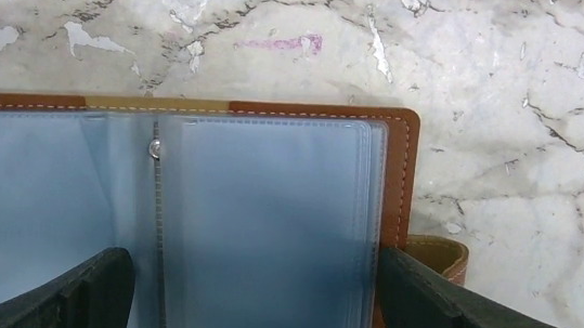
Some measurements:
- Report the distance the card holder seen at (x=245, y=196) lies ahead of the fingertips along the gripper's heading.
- Roughly 0.6 centimetres.
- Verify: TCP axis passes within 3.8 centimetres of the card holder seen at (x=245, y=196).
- yes
